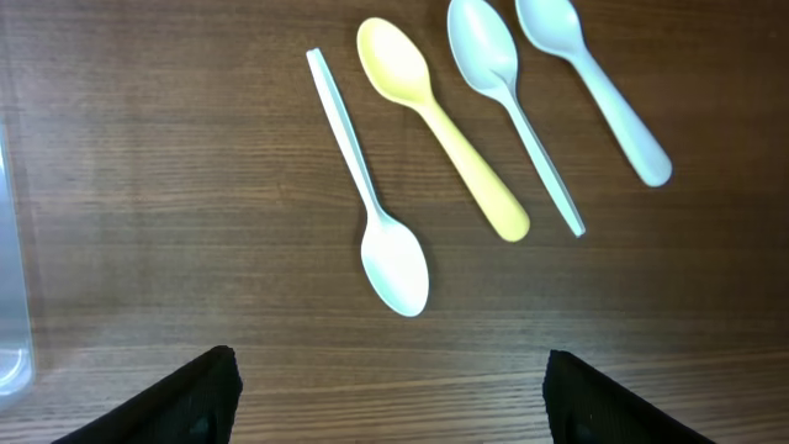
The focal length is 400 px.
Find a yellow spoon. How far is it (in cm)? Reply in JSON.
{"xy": [392, 61], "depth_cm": 23.1}
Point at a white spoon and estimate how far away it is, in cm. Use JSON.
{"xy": [481, 38], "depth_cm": 23.2}
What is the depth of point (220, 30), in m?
0.227
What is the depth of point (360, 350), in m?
0.259
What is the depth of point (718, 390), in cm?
29.3
